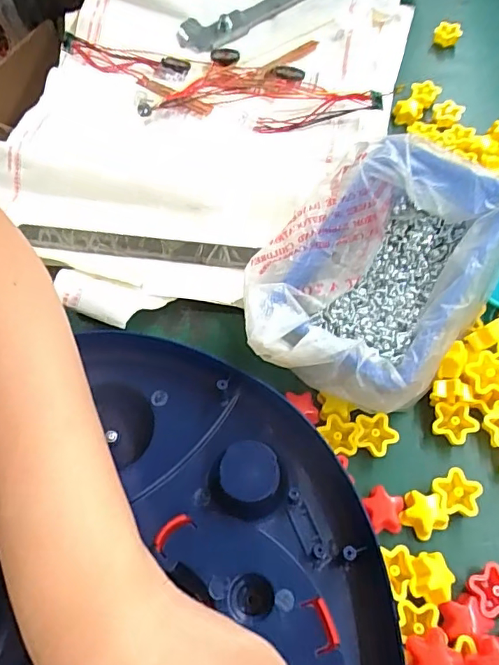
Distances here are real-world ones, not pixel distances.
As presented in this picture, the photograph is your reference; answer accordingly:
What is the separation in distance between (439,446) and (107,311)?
237 mm

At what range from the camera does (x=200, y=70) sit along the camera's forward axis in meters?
0.495

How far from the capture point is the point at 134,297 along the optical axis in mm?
365

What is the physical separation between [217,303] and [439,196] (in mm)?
165

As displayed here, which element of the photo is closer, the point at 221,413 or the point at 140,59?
the point at 221,413

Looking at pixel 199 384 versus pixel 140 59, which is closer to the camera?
pixel 199 384

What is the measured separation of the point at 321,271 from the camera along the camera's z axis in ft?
1.057

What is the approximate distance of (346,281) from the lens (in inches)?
12.76

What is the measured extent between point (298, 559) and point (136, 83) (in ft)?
1.385

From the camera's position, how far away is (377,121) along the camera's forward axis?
43.6cm

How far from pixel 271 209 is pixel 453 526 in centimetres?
26.2

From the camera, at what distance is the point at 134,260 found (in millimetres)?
390

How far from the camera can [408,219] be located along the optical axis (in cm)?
34.5

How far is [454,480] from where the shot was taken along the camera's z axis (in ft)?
0.968

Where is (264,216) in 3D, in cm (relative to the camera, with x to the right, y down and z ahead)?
(1.2, -9.5, 41.8)

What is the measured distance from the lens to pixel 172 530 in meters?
0.262

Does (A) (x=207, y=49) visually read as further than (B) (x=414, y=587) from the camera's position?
Yes

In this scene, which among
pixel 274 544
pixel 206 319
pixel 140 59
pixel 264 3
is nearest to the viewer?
pixel 274 544

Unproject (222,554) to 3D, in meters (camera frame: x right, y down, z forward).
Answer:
(-0.014, 0.113, 0.260)

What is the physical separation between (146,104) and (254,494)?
36.1cm

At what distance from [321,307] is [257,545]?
0.473 ft

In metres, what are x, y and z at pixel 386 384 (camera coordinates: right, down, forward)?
(0.077, 0.029, 0.288)

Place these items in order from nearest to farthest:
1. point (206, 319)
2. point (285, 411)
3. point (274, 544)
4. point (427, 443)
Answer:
point (274, 544), point (285, 411), point (427, 443), point (206, 319)
